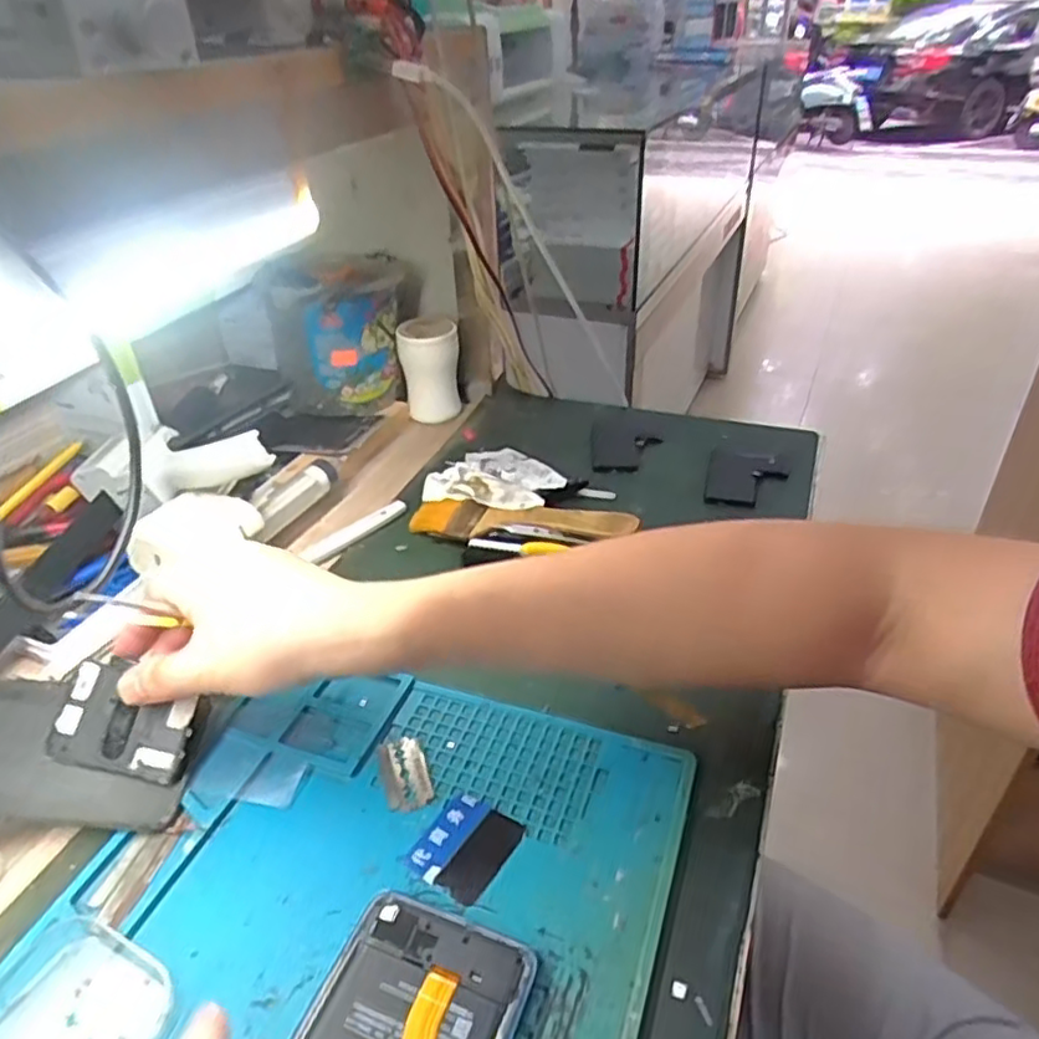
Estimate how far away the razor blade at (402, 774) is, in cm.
37.1
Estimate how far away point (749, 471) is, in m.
0.571
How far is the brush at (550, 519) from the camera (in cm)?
52.3
